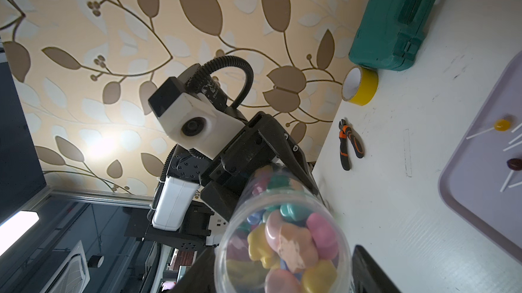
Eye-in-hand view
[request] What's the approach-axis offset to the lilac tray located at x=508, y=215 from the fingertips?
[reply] roughly 4.5 in
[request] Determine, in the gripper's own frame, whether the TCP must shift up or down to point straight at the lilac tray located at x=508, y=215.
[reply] down
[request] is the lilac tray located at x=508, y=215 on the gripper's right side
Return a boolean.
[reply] true
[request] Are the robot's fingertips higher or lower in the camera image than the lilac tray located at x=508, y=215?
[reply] lower
